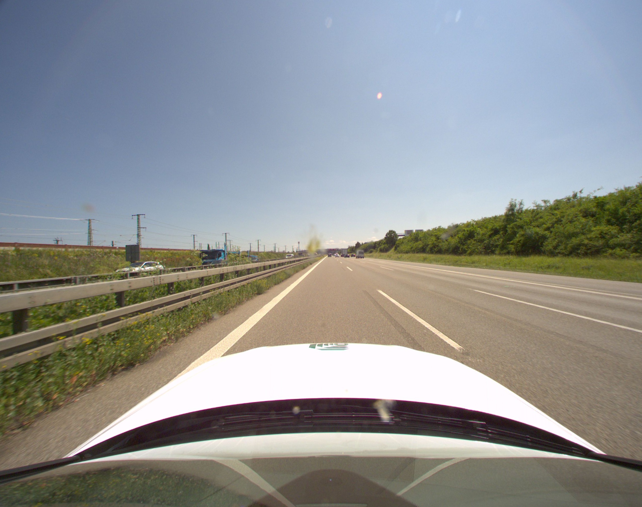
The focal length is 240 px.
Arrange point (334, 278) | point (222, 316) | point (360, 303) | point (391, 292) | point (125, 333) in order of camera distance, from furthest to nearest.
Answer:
point (334, 278) → point (391, 292) → point (360, 303) → point (222, 316) → point (125, 333)

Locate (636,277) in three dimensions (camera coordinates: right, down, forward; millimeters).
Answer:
(15116, 1221, 11683)

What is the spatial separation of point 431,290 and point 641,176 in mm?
25173

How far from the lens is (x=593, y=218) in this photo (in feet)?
72.3

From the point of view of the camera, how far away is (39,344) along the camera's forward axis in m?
2.70

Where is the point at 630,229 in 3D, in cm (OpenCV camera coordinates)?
(2336, -169, 1840)

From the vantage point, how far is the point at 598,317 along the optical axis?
5409 mm

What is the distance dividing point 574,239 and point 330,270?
67.8ft

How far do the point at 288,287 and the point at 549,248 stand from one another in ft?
82.4

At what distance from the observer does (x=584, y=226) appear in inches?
847

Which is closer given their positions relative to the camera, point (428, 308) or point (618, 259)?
point (428, 308)

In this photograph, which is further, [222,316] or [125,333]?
[222,316]

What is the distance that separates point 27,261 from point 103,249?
16292mm

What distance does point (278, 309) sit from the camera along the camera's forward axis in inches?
260

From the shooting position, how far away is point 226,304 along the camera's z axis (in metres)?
6.65

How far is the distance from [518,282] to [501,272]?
21.2 feet

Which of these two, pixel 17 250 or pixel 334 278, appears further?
pixel 17 250

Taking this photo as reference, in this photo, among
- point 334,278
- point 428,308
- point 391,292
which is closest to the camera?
point 428,308

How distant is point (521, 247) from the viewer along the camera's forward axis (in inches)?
1016

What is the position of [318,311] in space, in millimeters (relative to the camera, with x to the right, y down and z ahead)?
(-182, 1559, 6424)

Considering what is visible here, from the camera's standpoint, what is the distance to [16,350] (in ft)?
8.14

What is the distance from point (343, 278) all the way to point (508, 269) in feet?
46.2

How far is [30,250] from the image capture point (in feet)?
88.2
